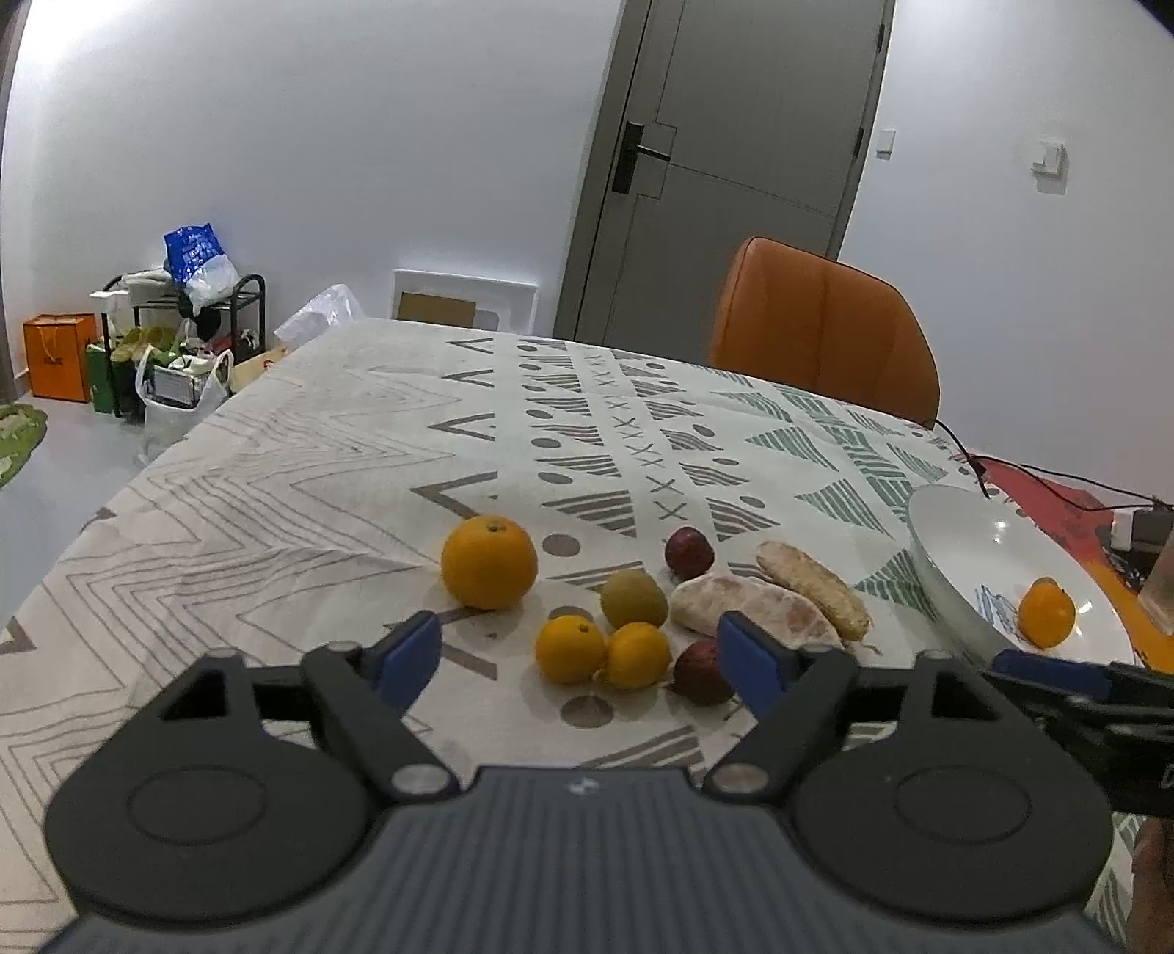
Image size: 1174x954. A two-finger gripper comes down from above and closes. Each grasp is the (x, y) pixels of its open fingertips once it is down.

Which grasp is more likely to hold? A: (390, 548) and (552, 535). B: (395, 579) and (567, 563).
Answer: B

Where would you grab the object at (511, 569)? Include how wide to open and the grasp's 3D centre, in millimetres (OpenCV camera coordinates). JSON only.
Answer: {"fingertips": [[420, 625], [543, 539]], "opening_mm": 74, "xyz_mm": [-37, 35, 213]}

